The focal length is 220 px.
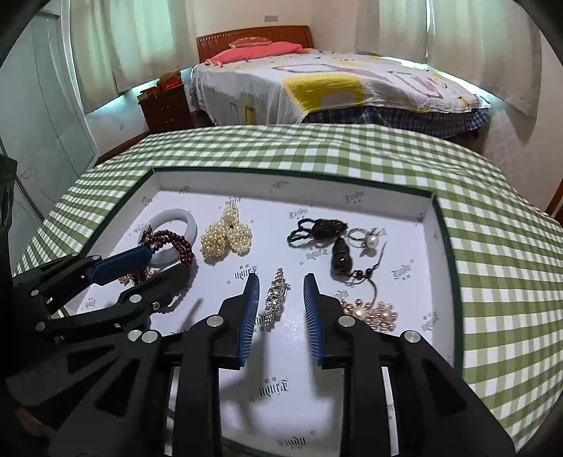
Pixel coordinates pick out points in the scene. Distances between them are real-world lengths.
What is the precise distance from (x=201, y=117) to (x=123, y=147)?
0.972 m

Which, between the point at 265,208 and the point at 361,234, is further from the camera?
the point at 265,208

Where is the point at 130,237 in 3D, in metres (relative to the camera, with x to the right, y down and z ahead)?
(-0.175, 0.012, 0.208)

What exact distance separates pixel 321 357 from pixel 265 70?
0.705 meters

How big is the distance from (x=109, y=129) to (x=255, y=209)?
255.8cm

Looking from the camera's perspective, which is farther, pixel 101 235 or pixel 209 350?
pixel 101 235

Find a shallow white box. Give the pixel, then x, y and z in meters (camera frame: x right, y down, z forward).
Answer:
(291, 185), at (0.010, -0.040, 0.205)

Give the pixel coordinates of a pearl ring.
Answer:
(369,241)

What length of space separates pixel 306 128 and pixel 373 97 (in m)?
0.275

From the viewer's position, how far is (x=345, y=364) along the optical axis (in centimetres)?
6.0

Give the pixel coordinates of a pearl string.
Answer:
(227, 235)

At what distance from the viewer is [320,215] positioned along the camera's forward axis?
7.88 inches

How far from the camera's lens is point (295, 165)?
26.1 centimetres

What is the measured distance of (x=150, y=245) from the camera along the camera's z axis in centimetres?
16.8

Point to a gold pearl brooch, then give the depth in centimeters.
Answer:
(375, 312), 12.6 centimeters

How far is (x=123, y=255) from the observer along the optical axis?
130mm

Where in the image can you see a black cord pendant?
(337,256)

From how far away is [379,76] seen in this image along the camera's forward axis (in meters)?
0.540

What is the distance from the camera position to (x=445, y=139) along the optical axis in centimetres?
75.8

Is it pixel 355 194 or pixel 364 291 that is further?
pixel 355 194

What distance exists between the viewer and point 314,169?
25.2 centimetres

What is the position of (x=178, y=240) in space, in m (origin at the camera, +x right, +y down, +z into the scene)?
(-0.088, 0.011, 0.172)

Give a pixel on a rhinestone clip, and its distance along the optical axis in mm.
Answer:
[276,297], 147 mm
